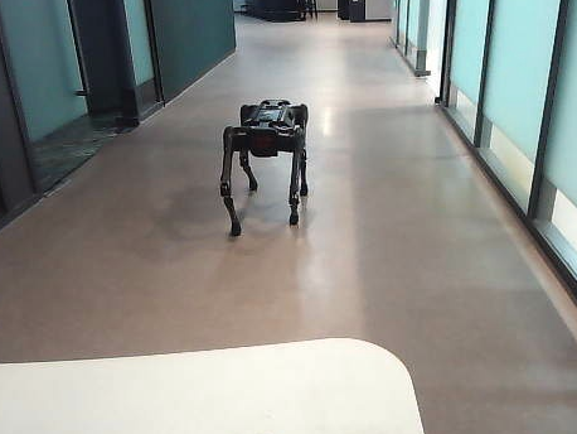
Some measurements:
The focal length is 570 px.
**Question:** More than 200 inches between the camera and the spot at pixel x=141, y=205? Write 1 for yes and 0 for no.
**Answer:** 0

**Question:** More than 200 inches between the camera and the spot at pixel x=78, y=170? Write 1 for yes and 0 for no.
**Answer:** 0

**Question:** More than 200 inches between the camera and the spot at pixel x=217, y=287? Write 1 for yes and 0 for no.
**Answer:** 0

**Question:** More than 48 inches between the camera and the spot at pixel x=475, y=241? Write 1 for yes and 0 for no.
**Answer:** 1

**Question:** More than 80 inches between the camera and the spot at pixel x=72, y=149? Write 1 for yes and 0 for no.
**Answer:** 1

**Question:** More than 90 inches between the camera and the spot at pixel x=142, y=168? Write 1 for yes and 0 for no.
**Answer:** 1

